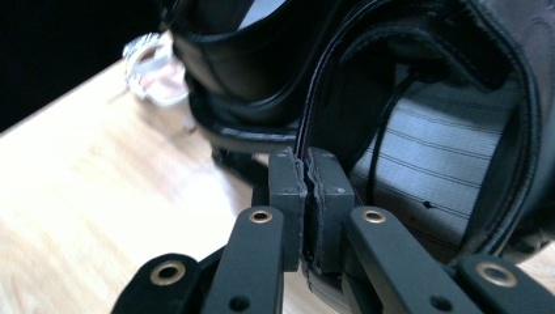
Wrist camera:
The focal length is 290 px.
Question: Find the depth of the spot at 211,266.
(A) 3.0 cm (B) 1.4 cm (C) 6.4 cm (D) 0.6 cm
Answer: C

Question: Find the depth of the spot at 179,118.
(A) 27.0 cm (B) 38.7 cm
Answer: B

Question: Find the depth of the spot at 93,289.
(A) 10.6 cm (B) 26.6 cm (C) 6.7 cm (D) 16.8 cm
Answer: B

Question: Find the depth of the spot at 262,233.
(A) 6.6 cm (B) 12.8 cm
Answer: A

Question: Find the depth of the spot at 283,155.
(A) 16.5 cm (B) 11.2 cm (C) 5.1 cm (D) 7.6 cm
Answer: B

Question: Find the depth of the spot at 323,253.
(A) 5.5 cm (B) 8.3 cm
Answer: B

